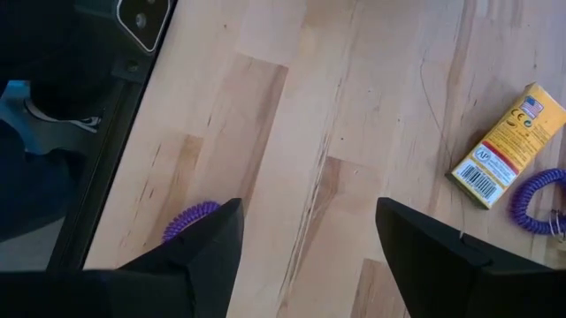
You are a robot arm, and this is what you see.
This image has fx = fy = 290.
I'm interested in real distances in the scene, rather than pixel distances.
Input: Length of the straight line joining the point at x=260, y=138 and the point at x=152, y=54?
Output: 9.5 cm
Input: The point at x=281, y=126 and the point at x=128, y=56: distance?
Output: 11.5 cm
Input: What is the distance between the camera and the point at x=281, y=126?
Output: 20.9 cm
